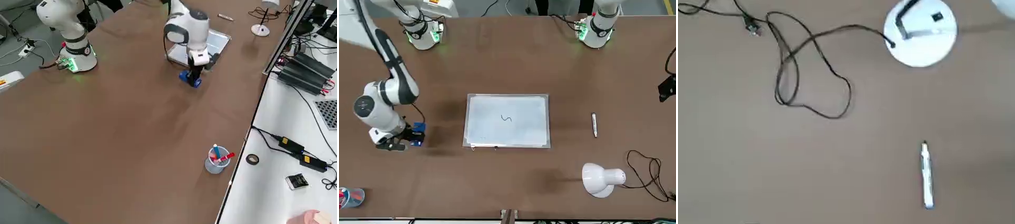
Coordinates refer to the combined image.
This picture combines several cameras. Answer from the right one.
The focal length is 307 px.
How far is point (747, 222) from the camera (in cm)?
66.7
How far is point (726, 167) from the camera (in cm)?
67.0
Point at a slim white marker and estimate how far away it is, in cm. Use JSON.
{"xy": [927, 175], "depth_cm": 60.9}
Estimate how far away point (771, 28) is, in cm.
64.9
